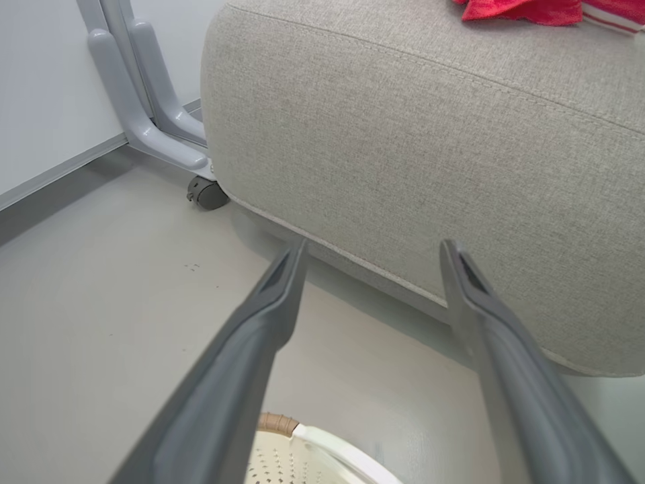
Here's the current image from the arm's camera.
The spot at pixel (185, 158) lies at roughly 57.0 cm from the camera.
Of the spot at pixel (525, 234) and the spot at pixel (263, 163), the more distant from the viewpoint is the spot at pixel (263, 163).
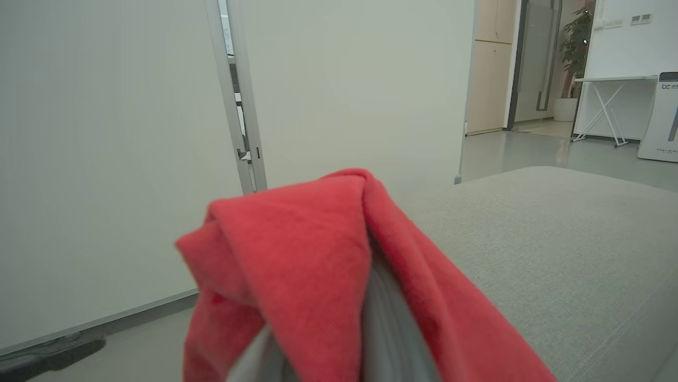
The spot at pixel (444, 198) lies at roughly 64.0 cm from the camera.
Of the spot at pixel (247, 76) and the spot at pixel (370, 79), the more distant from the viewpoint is the spot at pixel (370, 79).
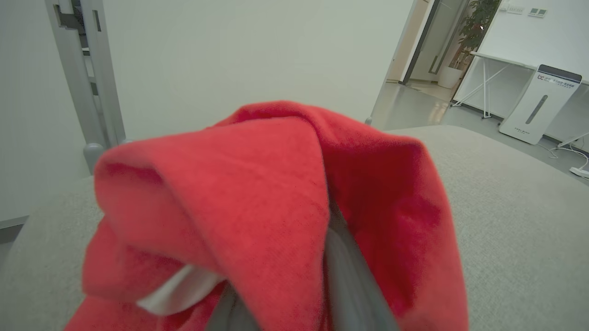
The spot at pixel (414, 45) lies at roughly 325.9 cm from the camera.
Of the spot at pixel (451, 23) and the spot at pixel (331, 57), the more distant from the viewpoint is the spot at pixel (451, 23).
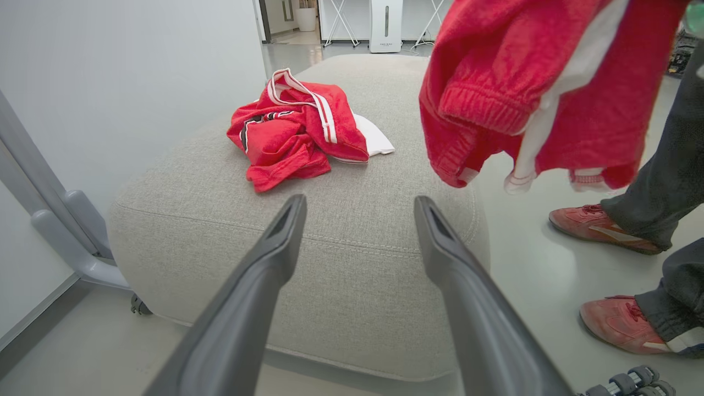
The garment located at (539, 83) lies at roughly 12.0 cm from the camera.
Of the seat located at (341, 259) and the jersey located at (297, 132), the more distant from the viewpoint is the jersey.
